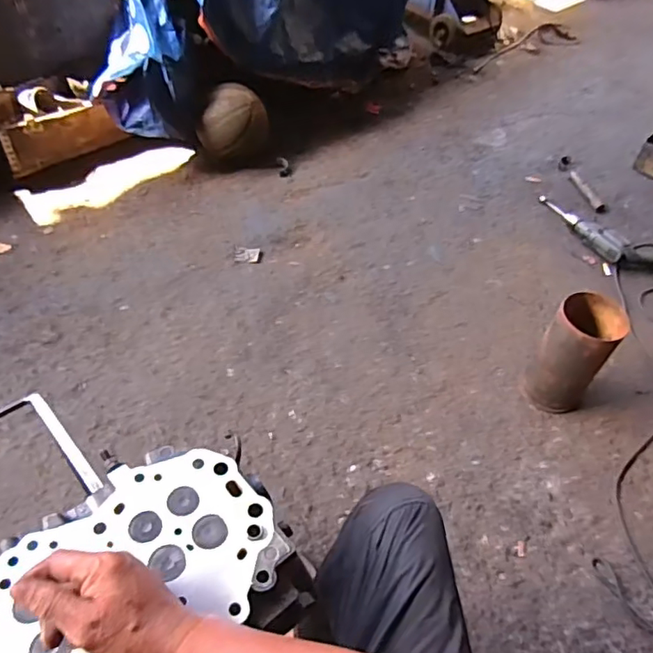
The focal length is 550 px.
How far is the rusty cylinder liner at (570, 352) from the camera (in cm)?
124.8
